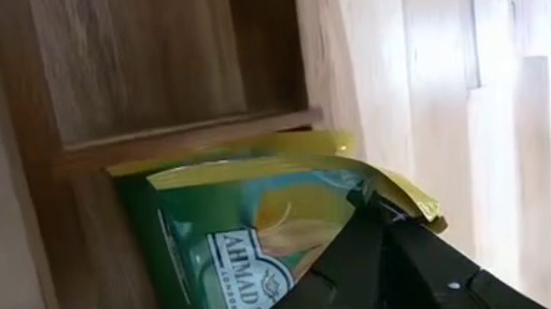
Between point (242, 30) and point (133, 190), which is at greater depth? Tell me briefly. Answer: It would be point (242, 30).
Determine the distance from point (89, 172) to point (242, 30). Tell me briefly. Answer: About 72 millimeters.
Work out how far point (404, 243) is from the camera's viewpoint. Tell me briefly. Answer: Its depth is about 83 millimeters.
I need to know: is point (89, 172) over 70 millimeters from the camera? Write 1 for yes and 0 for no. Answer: 1
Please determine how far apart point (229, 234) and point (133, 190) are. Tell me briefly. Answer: Best guess: 44 millimeters.
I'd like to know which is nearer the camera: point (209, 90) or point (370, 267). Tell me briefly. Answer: Point (370, 267), by the look of it.
